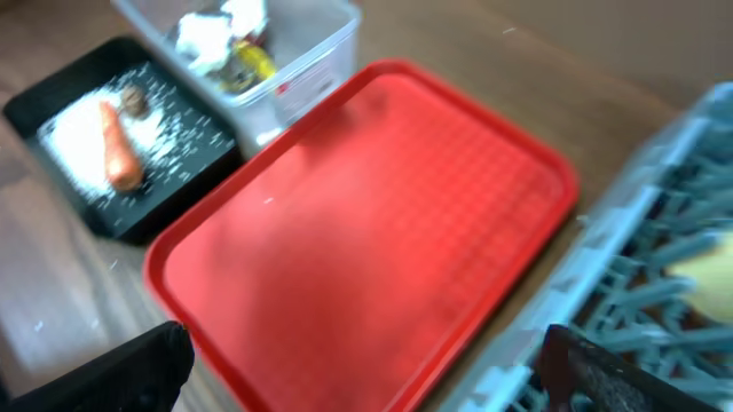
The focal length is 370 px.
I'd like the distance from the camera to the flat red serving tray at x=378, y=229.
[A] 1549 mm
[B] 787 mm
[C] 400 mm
C
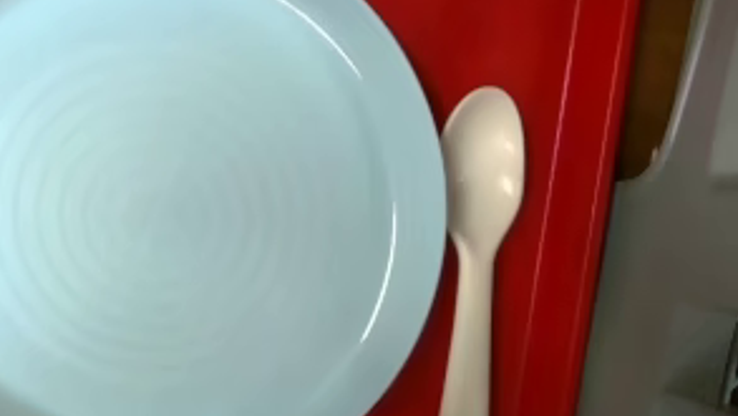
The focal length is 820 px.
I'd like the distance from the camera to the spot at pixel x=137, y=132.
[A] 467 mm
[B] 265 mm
B
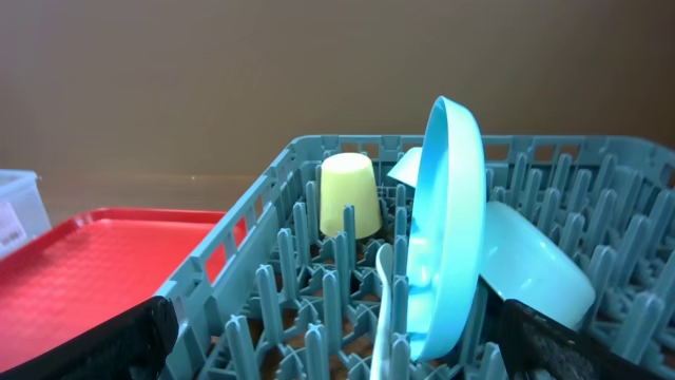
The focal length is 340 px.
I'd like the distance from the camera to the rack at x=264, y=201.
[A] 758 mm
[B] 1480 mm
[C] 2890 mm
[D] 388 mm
D
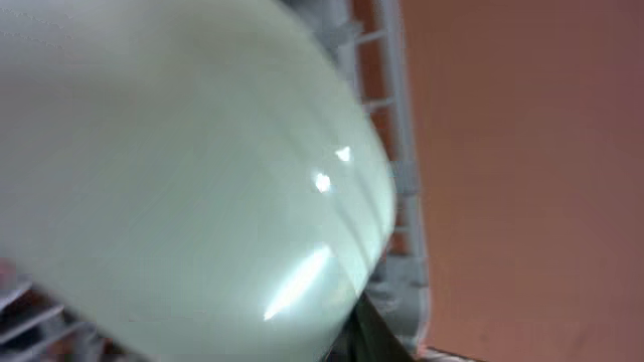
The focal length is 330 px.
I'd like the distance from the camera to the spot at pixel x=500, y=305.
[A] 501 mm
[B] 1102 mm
A
